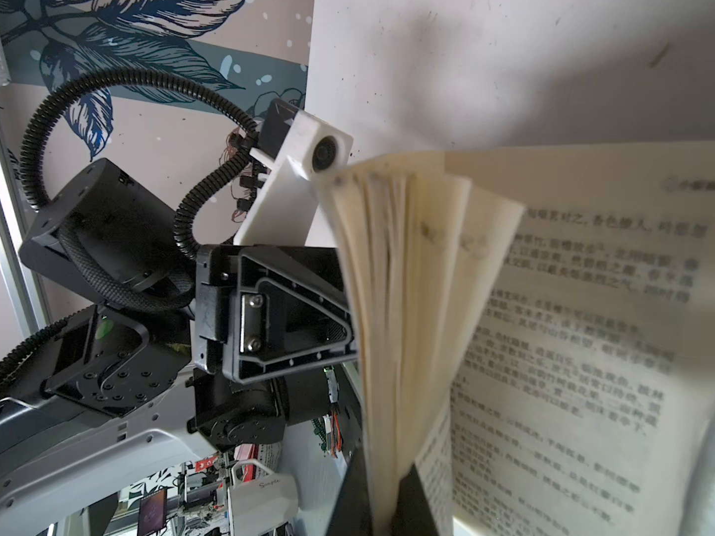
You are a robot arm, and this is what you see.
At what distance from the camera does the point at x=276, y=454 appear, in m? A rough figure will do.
0.71 m.

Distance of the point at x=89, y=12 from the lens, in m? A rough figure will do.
0.43 m.

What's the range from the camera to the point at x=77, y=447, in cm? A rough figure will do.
33 cm.

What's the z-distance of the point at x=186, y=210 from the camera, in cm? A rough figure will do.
20 cm.

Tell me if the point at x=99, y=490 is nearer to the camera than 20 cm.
No.

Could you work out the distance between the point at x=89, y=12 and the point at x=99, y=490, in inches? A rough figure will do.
19 in.

